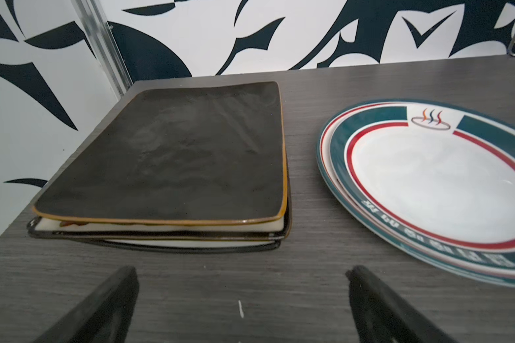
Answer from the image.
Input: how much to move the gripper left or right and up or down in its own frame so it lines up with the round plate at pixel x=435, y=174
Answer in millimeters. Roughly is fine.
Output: Right: 189 millimetres, down: 23 millimetres.
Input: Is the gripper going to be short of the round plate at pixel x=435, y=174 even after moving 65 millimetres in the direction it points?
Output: Yes.
